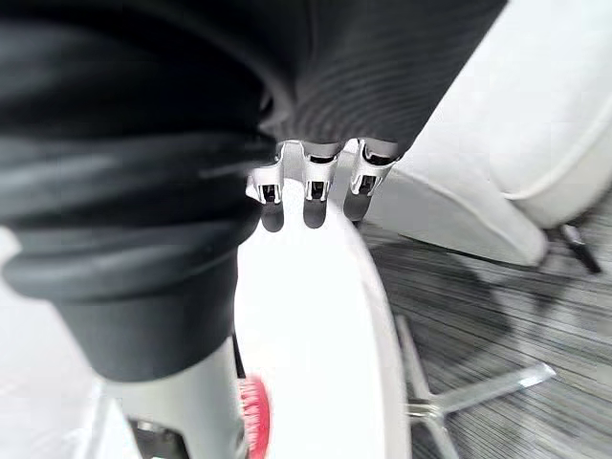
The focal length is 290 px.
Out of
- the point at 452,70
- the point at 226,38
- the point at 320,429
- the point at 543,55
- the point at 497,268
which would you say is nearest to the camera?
the point at 226,38

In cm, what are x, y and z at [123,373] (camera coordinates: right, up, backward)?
(-3.6, -2.8, -6.1)

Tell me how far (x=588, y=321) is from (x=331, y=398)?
0.573 m

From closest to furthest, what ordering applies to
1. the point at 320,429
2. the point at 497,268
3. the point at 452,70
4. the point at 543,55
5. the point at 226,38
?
the point at 226,38 < the point at 452,70 < the point at 320,429 < the point at 543,55 < the point at 497,268

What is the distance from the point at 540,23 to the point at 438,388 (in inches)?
25.34

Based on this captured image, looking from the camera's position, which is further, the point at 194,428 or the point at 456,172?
the point at 456,172

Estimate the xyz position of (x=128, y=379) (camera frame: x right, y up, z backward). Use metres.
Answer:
(-0.036, -0.029, -0.062)

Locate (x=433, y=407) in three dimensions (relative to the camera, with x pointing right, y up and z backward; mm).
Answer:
(276, -338, -585)

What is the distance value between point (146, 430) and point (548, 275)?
69.4 centimetres

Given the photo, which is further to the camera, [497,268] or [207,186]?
[497,268]

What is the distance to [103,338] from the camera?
0.056m

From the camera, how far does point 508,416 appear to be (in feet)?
1.722

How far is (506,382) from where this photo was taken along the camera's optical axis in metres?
0.543

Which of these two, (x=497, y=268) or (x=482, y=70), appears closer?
(x=482, y=70)

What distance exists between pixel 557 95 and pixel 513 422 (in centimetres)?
54.4

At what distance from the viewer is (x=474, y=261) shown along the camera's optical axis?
2.143 ft

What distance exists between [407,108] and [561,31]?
0.353 metres

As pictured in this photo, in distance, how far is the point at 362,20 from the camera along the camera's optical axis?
0.157ft

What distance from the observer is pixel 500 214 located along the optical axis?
1.215 ft

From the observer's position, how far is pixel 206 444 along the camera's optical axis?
0.073 m

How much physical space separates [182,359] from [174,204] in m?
0.035

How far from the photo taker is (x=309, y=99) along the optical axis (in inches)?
2.53

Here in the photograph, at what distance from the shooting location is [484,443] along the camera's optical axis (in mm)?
539
